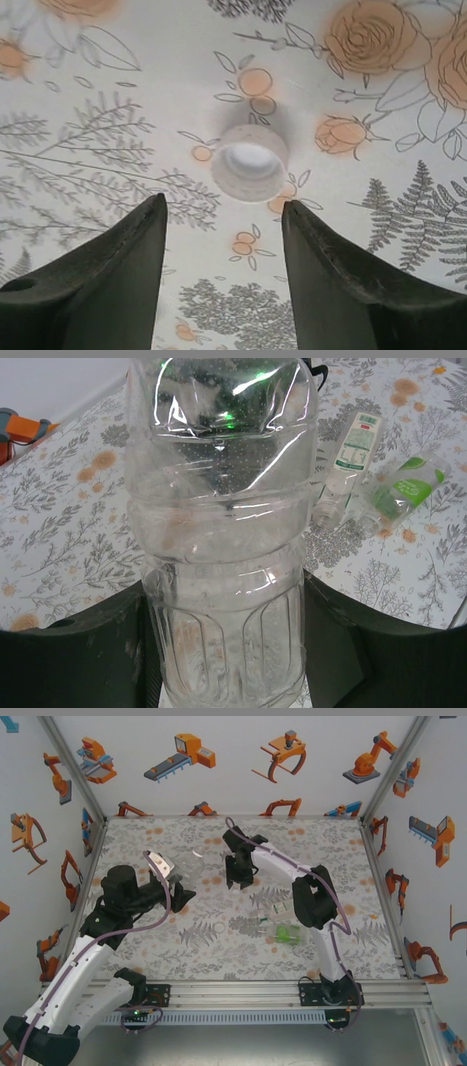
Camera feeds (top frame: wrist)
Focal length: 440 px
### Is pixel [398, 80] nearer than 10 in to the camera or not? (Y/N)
Y

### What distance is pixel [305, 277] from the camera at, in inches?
About 4.2 in

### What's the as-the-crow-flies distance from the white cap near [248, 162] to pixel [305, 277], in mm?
About 85 mm

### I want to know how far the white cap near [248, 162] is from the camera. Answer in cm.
About 18.5 cm

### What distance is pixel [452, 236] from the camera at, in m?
About 0.188 m

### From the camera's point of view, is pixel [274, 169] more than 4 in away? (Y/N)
Y

